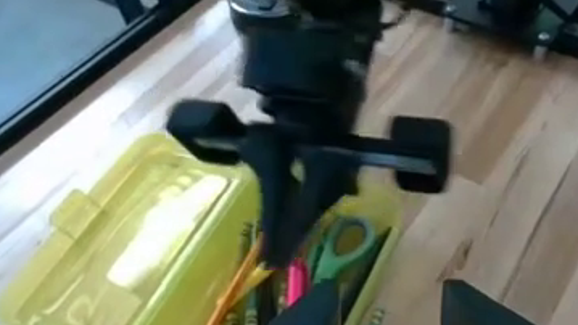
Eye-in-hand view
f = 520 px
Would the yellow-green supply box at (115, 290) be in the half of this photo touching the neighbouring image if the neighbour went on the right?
No.
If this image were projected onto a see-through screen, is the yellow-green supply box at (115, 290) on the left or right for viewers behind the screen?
Right.
